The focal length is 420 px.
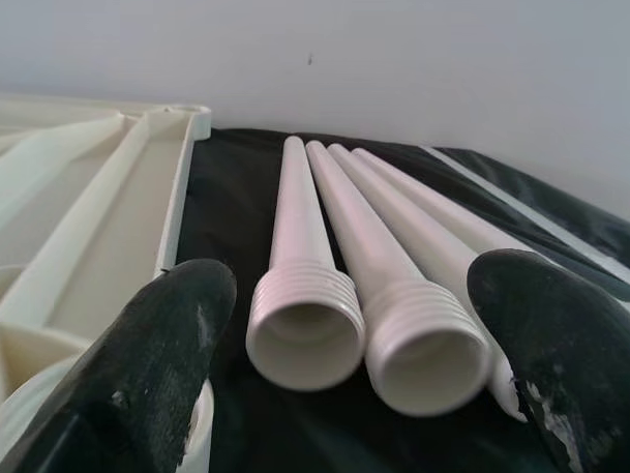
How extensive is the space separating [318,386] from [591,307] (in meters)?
0.133

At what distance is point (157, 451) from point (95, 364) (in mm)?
16

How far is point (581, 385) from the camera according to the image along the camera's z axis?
6.5cm

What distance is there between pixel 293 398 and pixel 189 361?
0.127 m

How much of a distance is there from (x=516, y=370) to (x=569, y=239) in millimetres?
378

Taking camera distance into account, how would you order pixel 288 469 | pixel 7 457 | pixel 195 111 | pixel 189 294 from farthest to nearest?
pixel 195 111, pixel 288 469, pixel 189 294, pixel 7 457

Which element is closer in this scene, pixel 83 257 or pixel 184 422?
pixel 184 422

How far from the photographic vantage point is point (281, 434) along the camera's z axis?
174 mm

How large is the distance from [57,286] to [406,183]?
283mm

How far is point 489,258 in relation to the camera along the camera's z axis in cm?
9.6

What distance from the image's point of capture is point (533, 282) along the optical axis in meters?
0.080

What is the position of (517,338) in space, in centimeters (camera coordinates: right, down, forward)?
(4.0, 2.0, 8.1)

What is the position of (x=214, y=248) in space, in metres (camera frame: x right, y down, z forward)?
(-0.076, 0.009, 0.316)

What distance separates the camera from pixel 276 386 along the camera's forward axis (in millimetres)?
193

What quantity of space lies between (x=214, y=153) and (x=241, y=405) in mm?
387

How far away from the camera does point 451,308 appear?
164 millimetres

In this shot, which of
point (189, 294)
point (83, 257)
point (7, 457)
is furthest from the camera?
point (83, 257)

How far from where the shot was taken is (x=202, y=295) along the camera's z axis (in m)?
0.082

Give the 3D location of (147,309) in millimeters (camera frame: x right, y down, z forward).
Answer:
(-28, 12, 70)

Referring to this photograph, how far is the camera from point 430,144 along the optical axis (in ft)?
2.258

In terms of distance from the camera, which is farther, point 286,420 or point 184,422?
point 286,420

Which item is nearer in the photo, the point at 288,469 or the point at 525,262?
the point at 525,262

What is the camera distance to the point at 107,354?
2.41 inches
